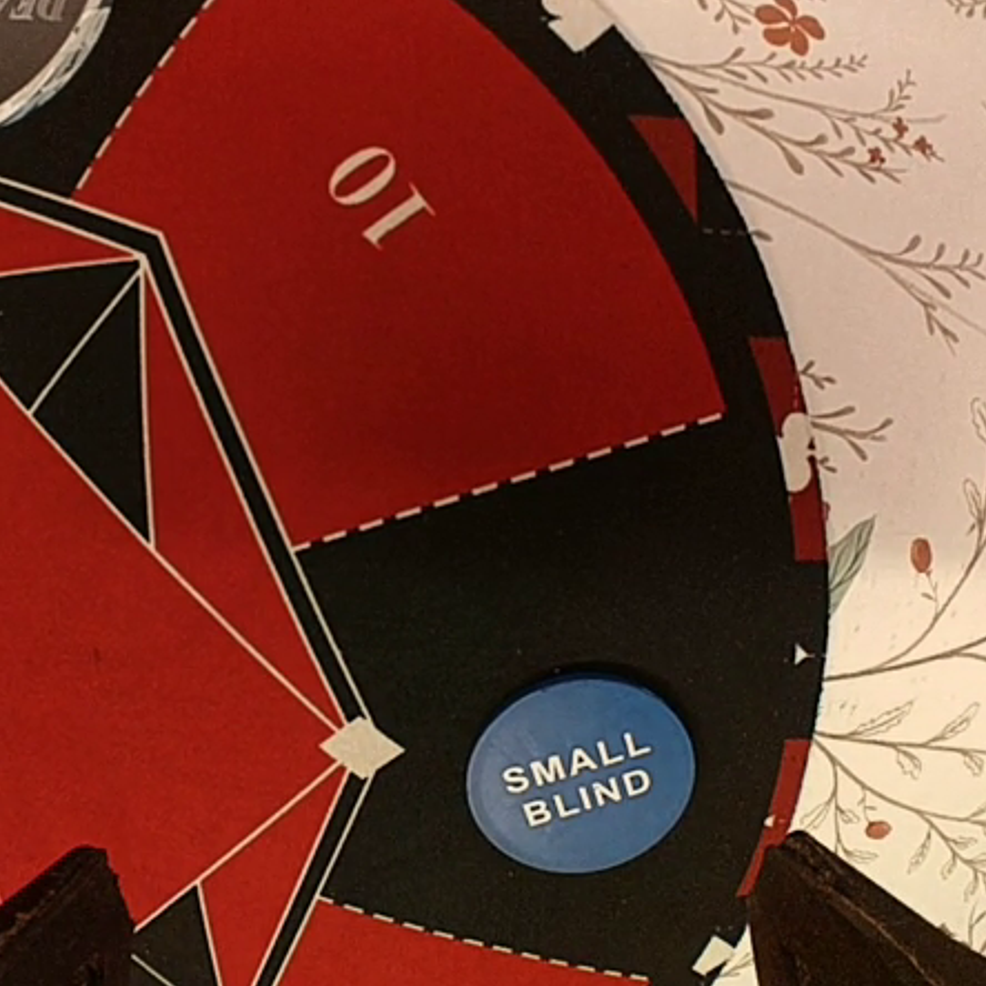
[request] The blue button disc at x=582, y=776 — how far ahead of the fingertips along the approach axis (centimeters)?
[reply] The forward offset of the blue button disc at x=582, y=776 from the gripper's fingertips along the gripper's pointing direction is 4.8 centimeters.
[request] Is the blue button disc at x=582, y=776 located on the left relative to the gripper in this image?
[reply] Nope
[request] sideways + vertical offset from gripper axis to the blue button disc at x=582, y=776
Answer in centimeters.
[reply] The sideways and vertical offset from the gripper's axis to the blue button disc at x=582, y=776 is 3.1 centimeters right and 2.7 centimeters down.
